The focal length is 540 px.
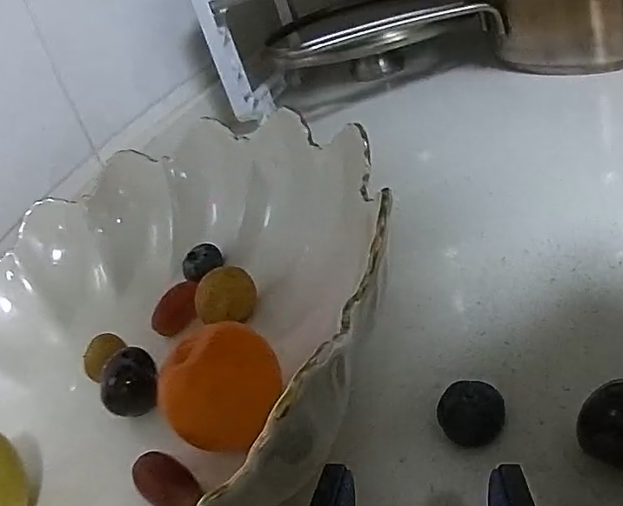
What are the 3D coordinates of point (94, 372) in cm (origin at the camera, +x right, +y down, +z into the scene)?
(-10.2, 5.0, 23.0)

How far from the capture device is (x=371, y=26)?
1.246 ft

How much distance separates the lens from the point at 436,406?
0.175 metres

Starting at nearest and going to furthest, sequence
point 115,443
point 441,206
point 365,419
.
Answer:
point 365,419 → point 115,443 → point 441,206

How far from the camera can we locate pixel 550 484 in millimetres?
135

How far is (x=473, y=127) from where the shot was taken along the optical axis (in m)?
0.345

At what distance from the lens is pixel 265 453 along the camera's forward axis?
0.105m

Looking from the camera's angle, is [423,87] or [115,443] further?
[423,87]

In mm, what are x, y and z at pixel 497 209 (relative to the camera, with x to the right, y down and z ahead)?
(92, -24, 258)

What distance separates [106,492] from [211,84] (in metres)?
0.408

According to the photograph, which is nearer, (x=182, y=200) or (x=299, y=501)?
(x=299, y=501)

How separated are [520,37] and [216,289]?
317mm

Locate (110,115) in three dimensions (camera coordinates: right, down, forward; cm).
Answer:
(-16.8, -11.6, 41.1)

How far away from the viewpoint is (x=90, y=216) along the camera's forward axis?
310 millimetres

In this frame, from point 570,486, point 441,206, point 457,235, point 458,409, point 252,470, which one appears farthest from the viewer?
point 441,206

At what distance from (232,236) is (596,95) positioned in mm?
271

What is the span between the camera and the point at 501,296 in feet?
0.680

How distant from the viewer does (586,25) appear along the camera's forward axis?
34.7 centimetres

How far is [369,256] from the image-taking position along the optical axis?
0.148 meters

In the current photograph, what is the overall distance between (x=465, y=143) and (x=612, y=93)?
0.126 m

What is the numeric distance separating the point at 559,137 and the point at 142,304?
26.2cm

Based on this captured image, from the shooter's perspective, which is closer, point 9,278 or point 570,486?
point 570,486

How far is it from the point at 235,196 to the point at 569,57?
0.924ft
